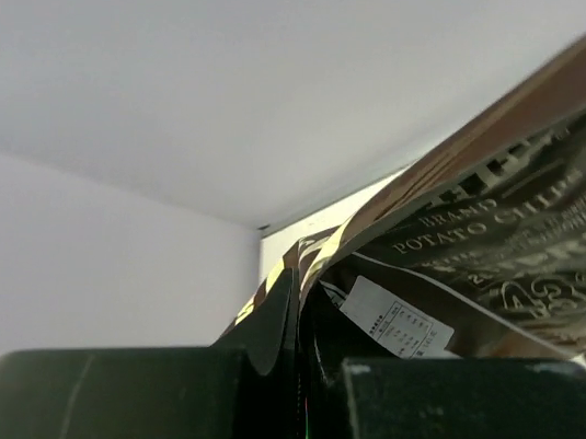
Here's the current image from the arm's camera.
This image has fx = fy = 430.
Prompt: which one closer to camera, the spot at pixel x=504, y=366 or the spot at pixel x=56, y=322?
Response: The spot at pixel x=504, y=366

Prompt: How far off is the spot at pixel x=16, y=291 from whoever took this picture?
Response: 78 centimetres

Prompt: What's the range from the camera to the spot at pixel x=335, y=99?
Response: 67 centimetres

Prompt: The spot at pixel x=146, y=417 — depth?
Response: 3 centimetres

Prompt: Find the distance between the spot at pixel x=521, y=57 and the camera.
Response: 58 centimetres

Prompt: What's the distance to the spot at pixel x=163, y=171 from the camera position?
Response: 89 centimetres

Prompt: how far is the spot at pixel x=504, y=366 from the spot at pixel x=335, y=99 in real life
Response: 67 centimetres

